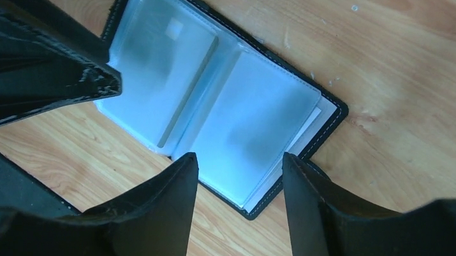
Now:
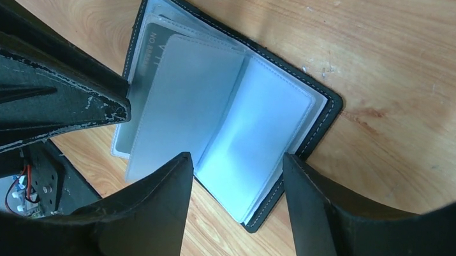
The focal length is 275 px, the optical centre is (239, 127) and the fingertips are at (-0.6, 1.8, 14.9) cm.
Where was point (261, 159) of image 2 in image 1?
[263, 154]
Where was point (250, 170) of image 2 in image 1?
[252, 163]
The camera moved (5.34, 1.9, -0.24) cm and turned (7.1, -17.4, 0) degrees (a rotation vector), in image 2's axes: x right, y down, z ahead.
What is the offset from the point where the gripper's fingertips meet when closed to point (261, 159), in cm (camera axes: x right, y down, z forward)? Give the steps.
Same point in image 1: (263, 154)
Lens distortion: small
Corrected for the turn = (263, 154) rotated by (-7.1, 17.4, 0) degrees = (354, 193)
Parallax in x = 354 − 261 = 93 px
Pixels from centre = 354 − 239 = 115 px
Depth = (focal length × move right − pixels from centre × move ahead) / parallax = (275 × 5.34 − 115 × (-0.24)) / 93 = (1468.5 − (-27.6)) / 93 = 1496.1 / 93 = 16.1 cm
Right of the camera = (x − centre x) × depth / focal length = (261 − 239) × 16.1 / 275 = 1.3 cm
Down from the camera = (y − centre y) × depth / focal length = (159 − 127) × 16.1 / 275 = 1.9 cm
Offset = (right, down, depth) − fingertips = (1.3, 1.9, 16.1) − (-0.6, 1.8, 14.9) = (1.9, 0.1, 1.2) cm
If I closed now, would that point be between the fingertips? maybe
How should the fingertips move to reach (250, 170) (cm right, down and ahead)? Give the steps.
Same point in image 1: (252, 163)
Lens distortion: small
Corrected for the turn = (252, 163) rotated by (-7.1, 17.4, 0) degrees = (341, 202)
Parallax in x = 341 − 250 = 91 px
Pixels from centre = 341 − 239 = 102 px
Depth = (focal length × move right − pixels from centre × move ahead) / parallax = (275 × 5.34 − 102 × (-0.24)) / 91 = (1468.5 − (-24.48)) / 91 = 1492.98 / 91 = 16.4 cm
Right of the camera = (x − centre x) × depth / focal length = (250 − 239) × 16.4 / 275 = 0.7 cm
Down from the camera = (y − centre y) × depth / focal length = (170 − 127) × 16.4 / 275 = 2.6 cm
Offset = (right, down, depth) − fingertips = (0.7, 2.6, 16.4) − (-0.6, 1.8, 14.9) = (1.3, 0.8, 1.5) cm
If I closed now, would that point be between the fingertips? maybe
